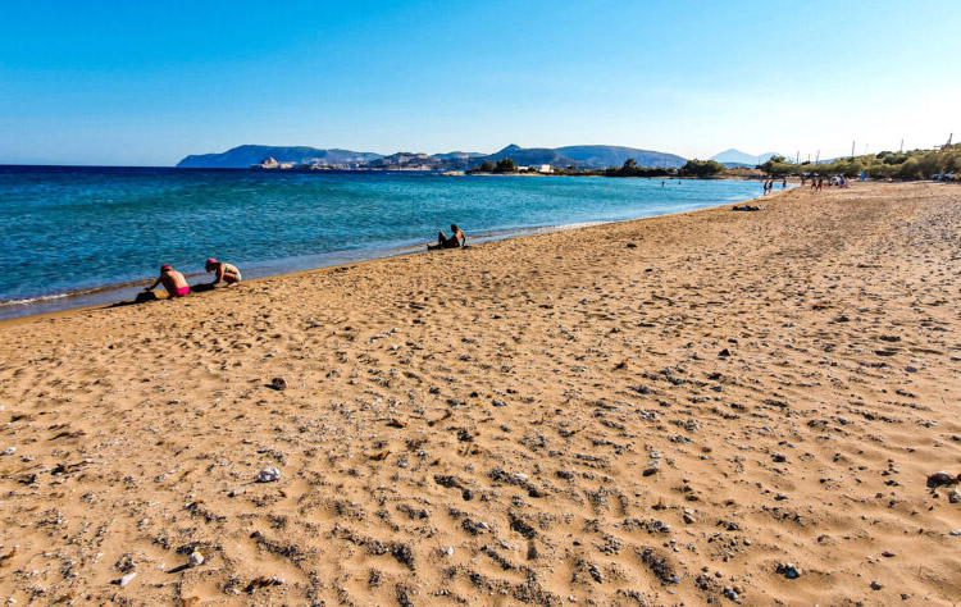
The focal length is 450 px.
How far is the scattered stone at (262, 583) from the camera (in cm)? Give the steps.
Edges: (244, 589), (284, 579)
True size ~ 26.4 cm
Size in pixels = sqrt((284 - 244)**2 + (589 - 579)**2) = 41 px
Distance = focal length * true size / size in pixels = 450 * 26.4 / 41 = 289.8 cm
